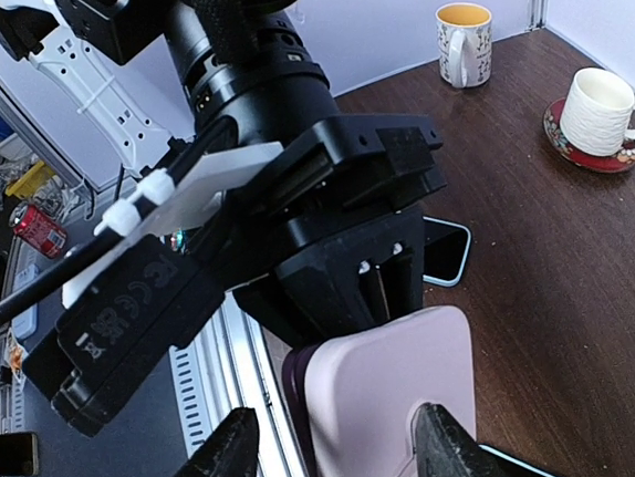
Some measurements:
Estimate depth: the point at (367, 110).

57.6 centimetres

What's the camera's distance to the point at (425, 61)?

65.4 centimetres

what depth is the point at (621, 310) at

31.5 centimetres

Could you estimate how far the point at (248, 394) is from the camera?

38.9 centimetres

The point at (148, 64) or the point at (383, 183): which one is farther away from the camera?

The point at (148, 64)

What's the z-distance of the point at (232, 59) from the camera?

12.2 centimetres

